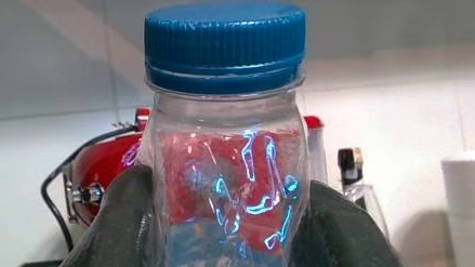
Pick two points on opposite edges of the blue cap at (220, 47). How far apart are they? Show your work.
Actual span: about 2.7 cm
Endpoints: (145, 50), (305, 45)
Apparent span = sqrt((305 - 145)^2 + (50 - 45)^2) = 160 px
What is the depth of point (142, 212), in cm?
8.0
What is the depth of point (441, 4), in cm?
77.6
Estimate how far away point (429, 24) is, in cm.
76.2
